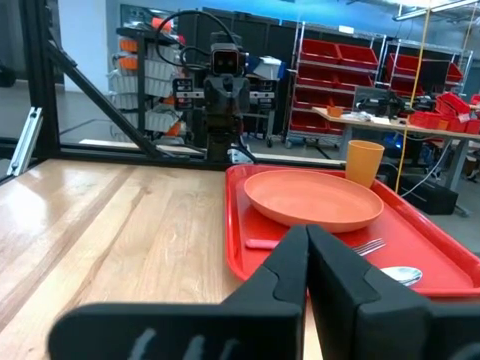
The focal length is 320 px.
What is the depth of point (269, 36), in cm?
421.2
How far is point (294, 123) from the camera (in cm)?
435.5
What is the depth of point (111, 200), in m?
0.528
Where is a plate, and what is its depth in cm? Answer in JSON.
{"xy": [298, 196], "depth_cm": 62.4}
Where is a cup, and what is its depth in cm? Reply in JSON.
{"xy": [365, 153], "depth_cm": 67.8}
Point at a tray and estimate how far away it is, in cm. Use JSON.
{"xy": [421, 248], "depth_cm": 50.4}
